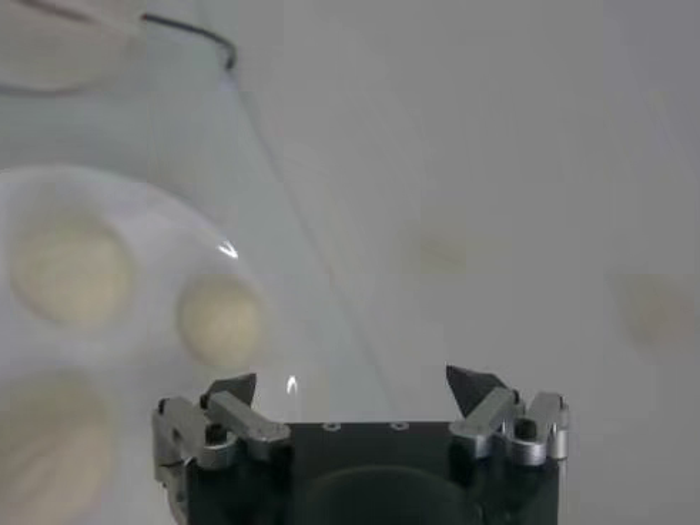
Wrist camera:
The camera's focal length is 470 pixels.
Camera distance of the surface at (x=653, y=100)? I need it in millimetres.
Roughly 503 mm from the viewpoint.
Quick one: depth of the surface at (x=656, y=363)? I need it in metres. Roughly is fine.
It's 0.53 m away.
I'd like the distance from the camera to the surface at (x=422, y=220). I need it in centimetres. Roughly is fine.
Close to 61 cm.
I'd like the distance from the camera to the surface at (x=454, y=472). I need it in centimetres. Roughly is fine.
Roughly 14 cm from the viewpoint.
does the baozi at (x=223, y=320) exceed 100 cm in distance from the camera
No.
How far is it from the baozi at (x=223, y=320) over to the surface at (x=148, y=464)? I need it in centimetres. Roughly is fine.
16 cm or so.
